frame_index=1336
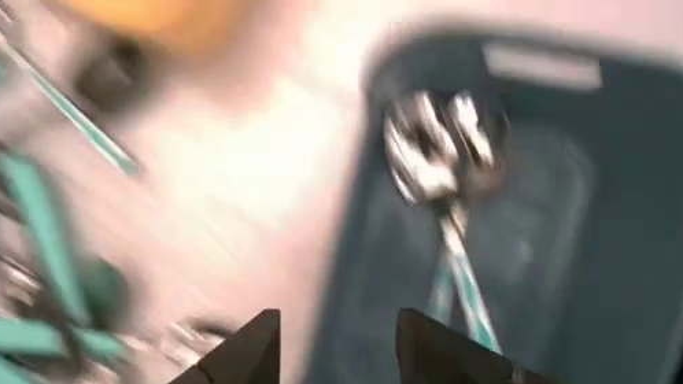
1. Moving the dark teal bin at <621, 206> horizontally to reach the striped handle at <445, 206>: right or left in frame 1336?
Left
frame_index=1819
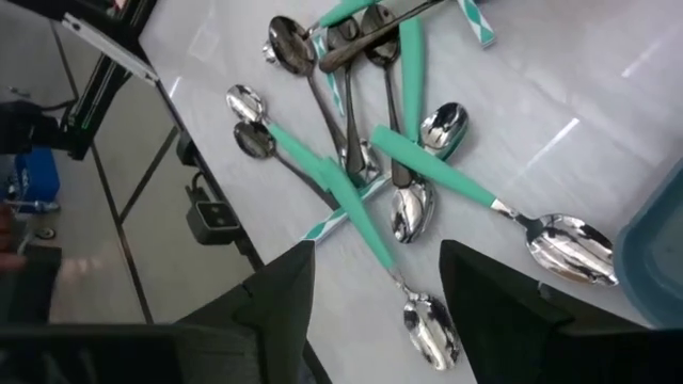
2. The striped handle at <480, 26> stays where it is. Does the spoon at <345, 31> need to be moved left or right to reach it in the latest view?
Right
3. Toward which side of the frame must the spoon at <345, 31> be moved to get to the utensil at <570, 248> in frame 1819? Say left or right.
Right
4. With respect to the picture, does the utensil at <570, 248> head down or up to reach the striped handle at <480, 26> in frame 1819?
Up
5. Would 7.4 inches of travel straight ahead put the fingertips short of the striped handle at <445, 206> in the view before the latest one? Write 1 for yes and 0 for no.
0
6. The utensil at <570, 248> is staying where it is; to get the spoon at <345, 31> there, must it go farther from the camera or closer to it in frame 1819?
Closer
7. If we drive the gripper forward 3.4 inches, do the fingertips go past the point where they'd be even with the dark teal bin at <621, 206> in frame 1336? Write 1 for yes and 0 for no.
0
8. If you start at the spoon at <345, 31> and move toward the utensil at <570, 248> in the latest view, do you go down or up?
Down
